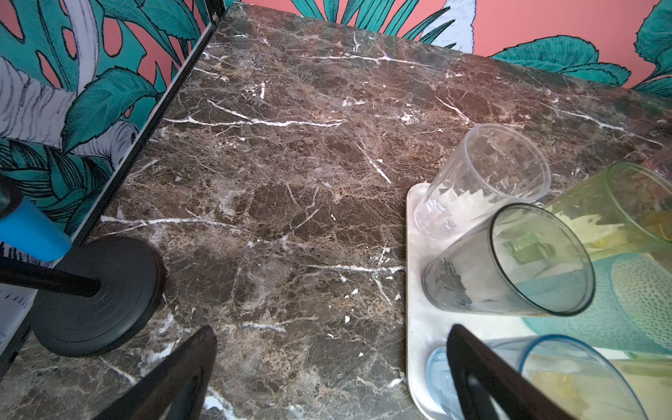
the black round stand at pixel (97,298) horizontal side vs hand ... left
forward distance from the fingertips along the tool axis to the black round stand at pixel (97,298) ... 4.4 inches
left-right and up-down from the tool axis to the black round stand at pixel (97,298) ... 9.4 inches left, 4.0 inches down
